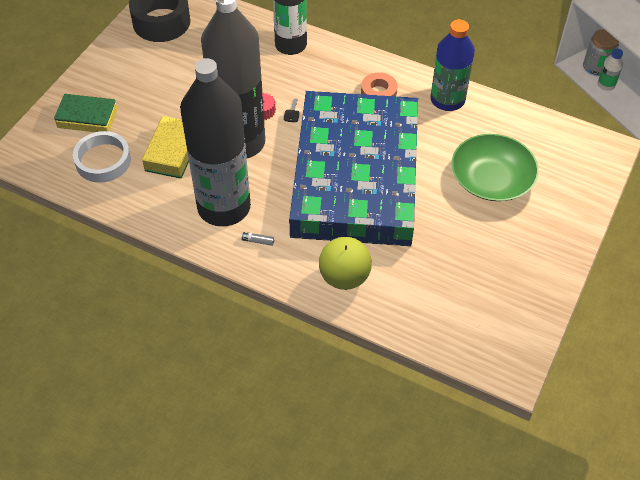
Going straight from the spot at pixel [85, 362] to the bottle near [452, 68] covers 1.18m.
The camera sees the bottle near [452, 68] at a depth of 1.58m.
Seen from the camera, of the sponge near [85, 113] and the spot at pixel [85, 362] the further one is the spot at pixel [85, 362].
The additional distance from the camera to the spot at pixel [303, 349], beyond the spot at pixel [352, 227], is 0.80m.
distance from the sponge near [85, 113] to the spot at pixel [303, 349] is roughly 0.89m
